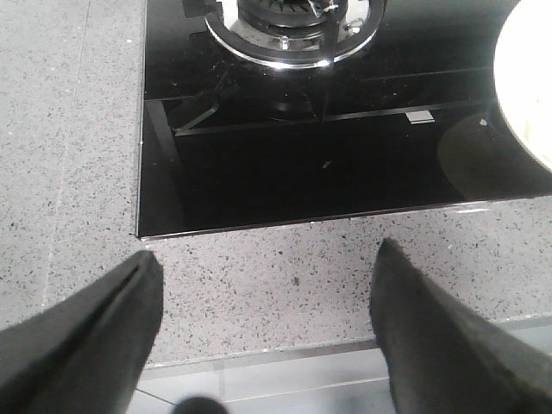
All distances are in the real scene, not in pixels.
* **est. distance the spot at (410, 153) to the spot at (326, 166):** 0.069 m
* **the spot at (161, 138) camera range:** 0.351 m
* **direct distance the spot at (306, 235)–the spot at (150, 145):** 0.149 m
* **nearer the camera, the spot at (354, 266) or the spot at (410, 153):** the spot at (354, 266)
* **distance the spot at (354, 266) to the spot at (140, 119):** 0.216 m
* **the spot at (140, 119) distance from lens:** 0.363 m
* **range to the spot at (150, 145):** 0.348 m
